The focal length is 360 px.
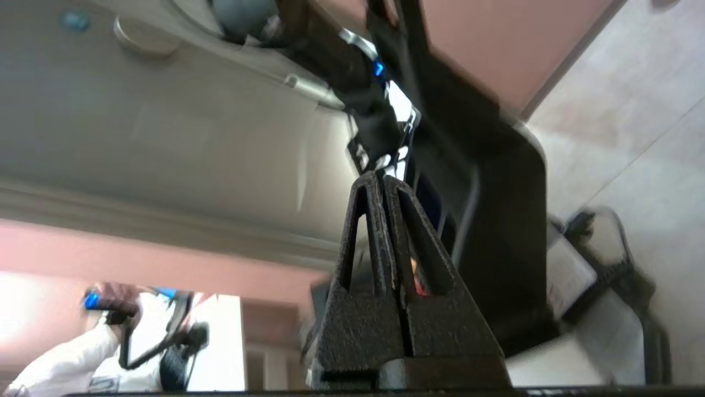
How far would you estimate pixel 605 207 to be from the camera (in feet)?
2.446

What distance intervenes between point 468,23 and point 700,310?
712mm

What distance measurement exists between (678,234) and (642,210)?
7.1cm

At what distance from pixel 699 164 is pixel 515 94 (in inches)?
17.59

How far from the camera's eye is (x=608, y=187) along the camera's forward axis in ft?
2.456

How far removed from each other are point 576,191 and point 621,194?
92 millimetres

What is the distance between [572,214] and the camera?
0.802 m

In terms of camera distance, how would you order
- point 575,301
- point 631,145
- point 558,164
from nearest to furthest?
1. point 575,301
2. point 631,145
3. point 558,164

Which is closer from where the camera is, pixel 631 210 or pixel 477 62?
pixel 631 210

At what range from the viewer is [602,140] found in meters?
0.784

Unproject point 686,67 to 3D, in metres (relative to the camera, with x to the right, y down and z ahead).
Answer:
(0.660, -0.259, 0.685)

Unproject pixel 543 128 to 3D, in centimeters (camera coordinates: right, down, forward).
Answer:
(50.6, -18.7, 92.5)

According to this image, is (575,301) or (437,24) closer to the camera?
(575,301)

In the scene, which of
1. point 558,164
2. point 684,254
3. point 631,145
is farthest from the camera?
point 558,164

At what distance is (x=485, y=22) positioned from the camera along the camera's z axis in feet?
2.697

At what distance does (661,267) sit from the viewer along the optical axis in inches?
25.22

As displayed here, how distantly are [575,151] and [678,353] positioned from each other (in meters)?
0.448

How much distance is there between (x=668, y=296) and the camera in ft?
2.042

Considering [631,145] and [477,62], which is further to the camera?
[477,62]

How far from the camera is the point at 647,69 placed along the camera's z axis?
74.2cm

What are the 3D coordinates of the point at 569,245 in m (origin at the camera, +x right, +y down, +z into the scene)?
(0.349, 0.074, 0.561)

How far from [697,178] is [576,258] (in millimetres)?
312

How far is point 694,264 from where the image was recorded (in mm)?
605
